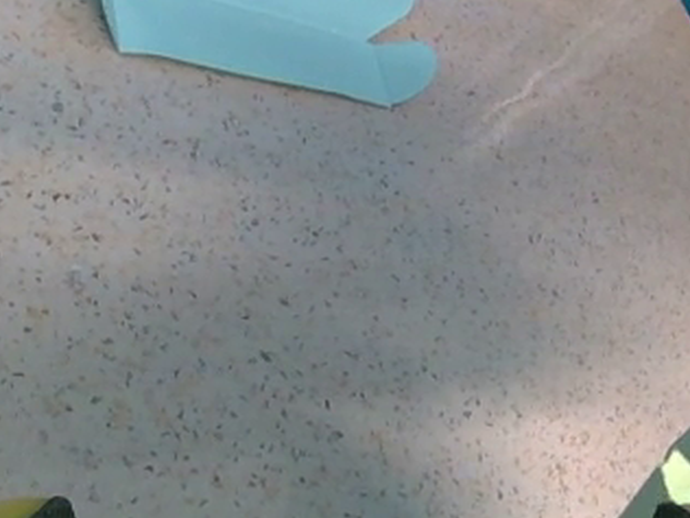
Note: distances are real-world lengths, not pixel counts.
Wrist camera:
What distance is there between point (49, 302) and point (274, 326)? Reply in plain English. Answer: About 84mm.
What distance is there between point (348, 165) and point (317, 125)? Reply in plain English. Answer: About 23mm.
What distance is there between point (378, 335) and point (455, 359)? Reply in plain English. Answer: About 42mm.
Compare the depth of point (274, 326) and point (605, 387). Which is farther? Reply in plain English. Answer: Point (605, 387) is further.
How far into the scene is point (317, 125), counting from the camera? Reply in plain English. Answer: It's about 392mm away.
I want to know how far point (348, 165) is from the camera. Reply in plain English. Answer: Estimated at 391mm.
